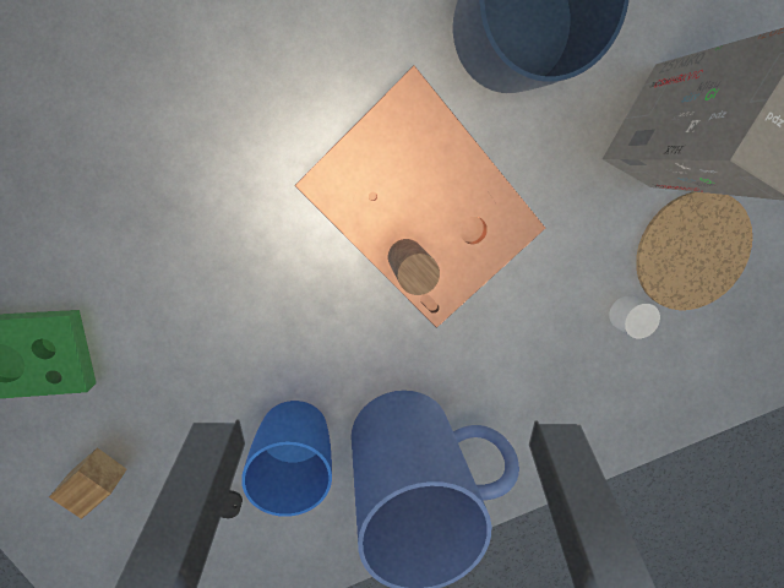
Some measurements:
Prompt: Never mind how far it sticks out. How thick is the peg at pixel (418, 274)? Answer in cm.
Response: 3 centimetres

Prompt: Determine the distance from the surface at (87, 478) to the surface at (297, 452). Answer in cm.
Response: 15 centimetres

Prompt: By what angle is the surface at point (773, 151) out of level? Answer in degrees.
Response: 0 degrees

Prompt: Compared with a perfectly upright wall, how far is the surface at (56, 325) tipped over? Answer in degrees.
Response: 90 degrees

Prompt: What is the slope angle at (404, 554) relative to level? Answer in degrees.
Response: 90 degrees

